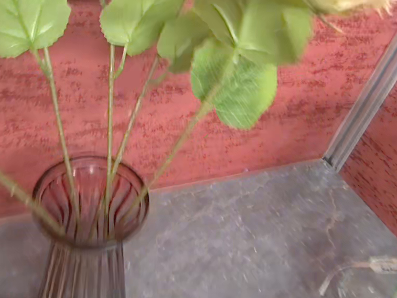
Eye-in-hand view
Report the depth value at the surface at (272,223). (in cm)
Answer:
Somewhere near 63.1 cm.
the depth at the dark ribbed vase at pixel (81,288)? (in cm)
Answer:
Looks like 31.9 cm.
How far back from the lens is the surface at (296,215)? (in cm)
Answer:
Roughly 66.1 cm.
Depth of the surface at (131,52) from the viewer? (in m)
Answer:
Close to 0.300 m.
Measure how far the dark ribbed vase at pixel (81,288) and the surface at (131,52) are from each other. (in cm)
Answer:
I get 20.3 cm.
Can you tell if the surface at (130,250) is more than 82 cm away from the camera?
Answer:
Nope
